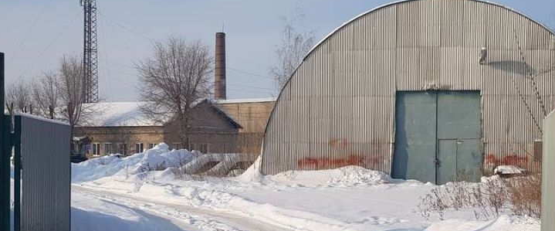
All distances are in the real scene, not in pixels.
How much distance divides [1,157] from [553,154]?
6111 mm

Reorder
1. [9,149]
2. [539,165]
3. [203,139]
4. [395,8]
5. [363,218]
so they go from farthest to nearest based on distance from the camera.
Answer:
[203,139] → [395,8] → [539,165] → [363,218] → [9,149]

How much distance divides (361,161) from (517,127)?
575cm

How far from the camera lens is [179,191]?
27.7m

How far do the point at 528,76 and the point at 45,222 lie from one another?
21.8 meters

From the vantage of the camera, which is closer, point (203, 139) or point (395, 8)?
point (395, 8)

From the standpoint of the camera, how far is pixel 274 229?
17.6m

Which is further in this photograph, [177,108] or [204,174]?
[177,108]

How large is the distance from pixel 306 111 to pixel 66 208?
18.7 meters

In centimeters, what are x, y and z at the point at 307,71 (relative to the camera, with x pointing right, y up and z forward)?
(115, 167, 3141)

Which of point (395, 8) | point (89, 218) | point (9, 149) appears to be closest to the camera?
point (9, 149)

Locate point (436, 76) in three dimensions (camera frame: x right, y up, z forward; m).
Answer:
(5.76, 1.42, 29.71)

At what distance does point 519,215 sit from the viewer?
14.7 meters

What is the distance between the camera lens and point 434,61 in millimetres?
29756

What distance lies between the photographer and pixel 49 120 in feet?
39.0

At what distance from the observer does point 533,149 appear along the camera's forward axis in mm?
28635

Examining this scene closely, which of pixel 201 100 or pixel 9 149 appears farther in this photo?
pixel 201 100

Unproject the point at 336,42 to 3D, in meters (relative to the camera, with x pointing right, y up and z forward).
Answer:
(2.21, 2.73, 31.01)

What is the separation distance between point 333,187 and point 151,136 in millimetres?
45623

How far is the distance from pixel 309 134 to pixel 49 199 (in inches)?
791

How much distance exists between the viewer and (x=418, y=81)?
29.9 m

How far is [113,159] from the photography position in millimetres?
48579

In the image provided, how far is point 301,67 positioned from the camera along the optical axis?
31.4 m
